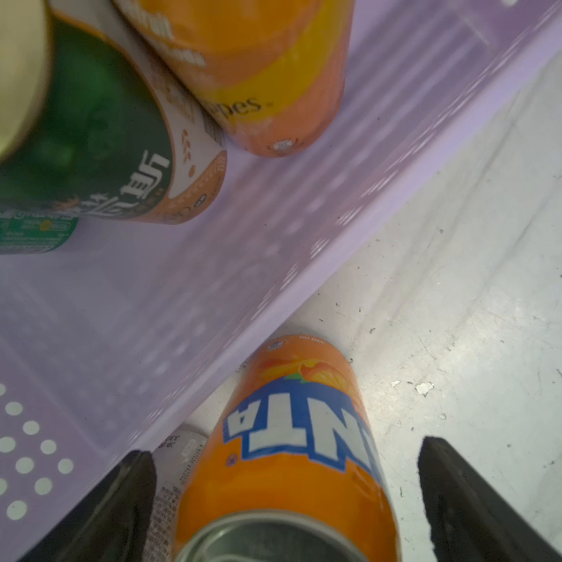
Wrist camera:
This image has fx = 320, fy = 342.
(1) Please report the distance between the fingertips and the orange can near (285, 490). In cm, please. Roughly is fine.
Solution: roughly 2 cm
